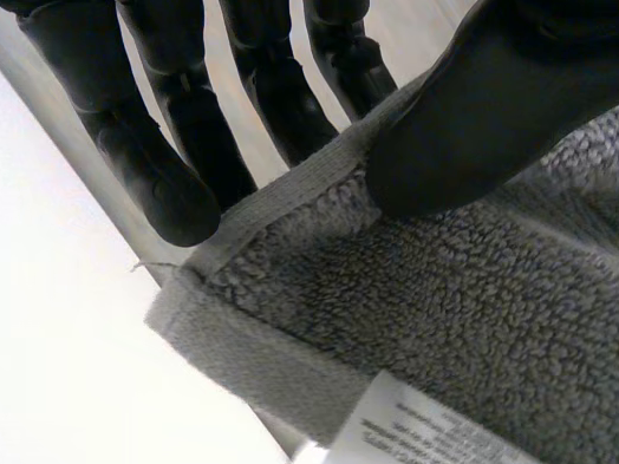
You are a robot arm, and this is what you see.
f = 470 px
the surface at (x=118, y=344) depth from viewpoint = 62.9 centimetres
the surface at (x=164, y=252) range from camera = 68.8 centimetres
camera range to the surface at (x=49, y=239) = 65.3 centimetres
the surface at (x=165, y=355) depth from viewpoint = 65.8 centimetres
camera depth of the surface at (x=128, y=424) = 58.6 centimetres
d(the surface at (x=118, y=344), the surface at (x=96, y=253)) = 14.2 centimetres
